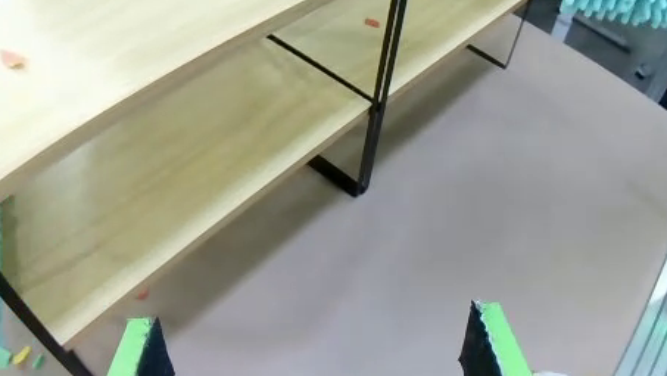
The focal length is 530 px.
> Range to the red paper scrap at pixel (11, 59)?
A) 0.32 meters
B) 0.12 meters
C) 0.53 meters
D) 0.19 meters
A
